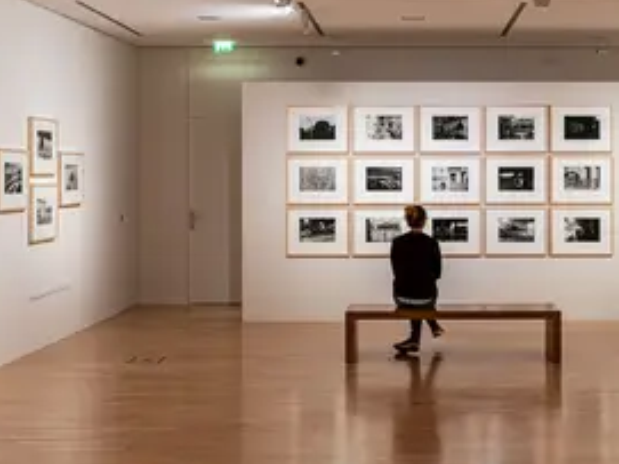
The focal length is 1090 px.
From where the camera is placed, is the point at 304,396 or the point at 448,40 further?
the point at 448,40

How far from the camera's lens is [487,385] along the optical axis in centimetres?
1020

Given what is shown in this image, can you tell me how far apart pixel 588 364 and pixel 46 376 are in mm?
5458

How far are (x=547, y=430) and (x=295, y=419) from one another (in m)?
2.02

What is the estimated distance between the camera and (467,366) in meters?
11.3

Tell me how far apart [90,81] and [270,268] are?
3.44 m

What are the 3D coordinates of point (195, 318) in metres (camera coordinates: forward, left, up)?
(15.53, 1.55, -1.19)

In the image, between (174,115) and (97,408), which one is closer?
(97,408)

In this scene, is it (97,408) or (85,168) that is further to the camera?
(85,168)

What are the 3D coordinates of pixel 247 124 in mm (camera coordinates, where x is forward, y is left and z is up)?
(15038, 824, 1472)

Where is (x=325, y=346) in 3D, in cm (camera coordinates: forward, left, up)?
(1287, -20, -133)

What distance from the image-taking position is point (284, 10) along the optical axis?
41.8 ft

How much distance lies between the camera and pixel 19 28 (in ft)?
40.2

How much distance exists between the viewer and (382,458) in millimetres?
7553

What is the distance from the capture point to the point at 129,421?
902cm

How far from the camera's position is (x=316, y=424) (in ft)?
28.6

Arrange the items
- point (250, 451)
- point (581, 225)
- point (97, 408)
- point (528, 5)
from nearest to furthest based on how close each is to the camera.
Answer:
point (250, 451) < point (97, 408) < point (528, 5) < point (581, 225)

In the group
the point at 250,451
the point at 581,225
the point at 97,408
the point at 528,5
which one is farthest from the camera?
the point at 581,225

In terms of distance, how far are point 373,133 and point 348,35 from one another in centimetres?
170

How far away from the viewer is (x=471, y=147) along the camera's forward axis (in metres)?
14.8

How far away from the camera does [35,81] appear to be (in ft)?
42.0

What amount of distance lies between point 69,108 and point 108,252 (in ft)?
8.51

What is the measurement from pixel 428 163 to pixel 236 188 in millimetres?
3592
